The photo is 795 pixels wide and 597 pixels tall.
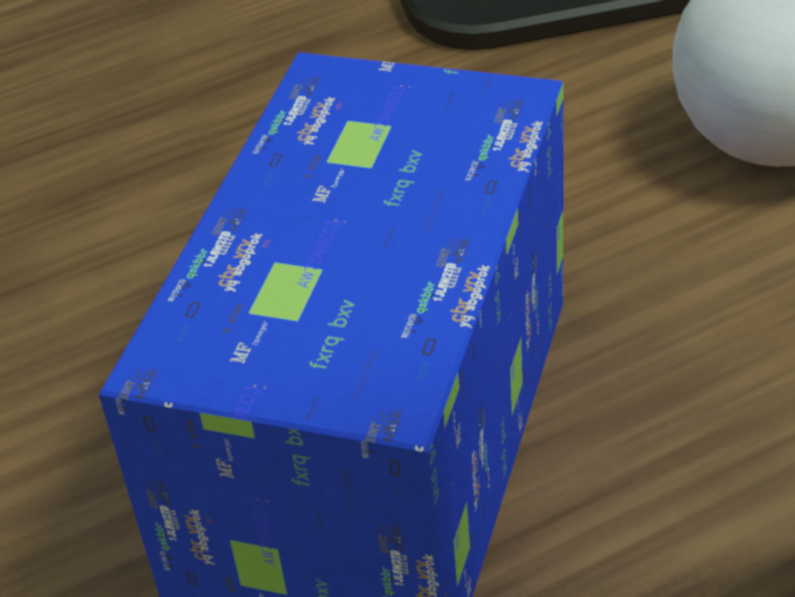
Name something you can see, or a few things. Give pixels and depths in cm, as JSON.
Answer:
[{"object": "box", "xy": [350, 338], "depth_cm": 32.0}]

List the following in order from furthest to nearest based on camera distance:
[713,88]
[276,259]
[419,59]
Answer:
1. [419,59]
2. [713,88]
3. [276,259]

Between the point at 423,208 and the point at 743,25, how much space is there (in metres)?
0.136

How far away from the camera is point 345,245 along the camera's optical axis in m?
0.342

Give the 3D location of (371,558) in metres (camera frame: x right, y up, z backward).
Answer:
(-0.006, -0.055, -0.327)

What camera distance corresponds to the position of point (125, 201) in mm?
485

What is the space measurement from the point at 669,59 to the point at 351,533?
257 millimetres

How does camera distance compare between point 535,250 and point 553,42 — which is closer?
point 535,250

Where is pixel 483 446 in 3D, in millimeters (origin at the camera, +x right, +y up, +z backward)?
(20, -34, -350)

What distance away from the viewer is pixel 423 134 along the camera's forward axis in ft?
1.212

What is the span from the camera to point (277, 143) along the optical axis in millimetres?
371

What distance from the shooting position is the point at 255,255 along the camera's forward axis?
1.121ft

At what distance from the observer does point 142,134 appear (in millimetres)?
510

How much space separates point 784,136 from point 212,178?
0.178 meters

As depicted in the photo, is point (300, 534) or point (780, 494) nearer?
point (300, 534)

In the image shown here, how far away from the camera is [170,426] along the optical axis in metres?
0.315

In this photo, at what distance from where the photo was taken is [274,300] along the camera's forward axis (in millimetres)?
330

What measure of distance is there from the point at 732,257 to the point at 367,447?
0.182m
